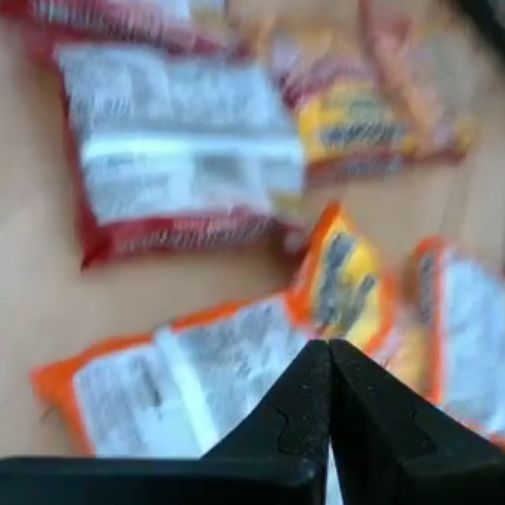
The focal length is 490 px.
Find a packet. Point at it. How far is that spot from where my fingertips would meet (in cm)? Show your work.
Where the fingertips would meet: at (323, 359), depth ≈ 11.0 cm
Packet: at (187, 151), depth ≈ 23.1 cm
Ahead = object depth − fingertip depth = 23.1 − 11.0 = 12.1 cm
Right of the fingertips ≈ -5.4 cm
Down from the fingertips ≈ -7.8 cm
Distance = √(ahead² + right² + down²) = √(12.1² + (-5.4)² + (-7.8)²) = 15.4 cm
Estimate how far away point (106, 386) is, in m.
0.19
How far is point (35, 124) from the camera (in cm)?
23.0
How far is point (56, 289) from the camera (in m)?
0.21
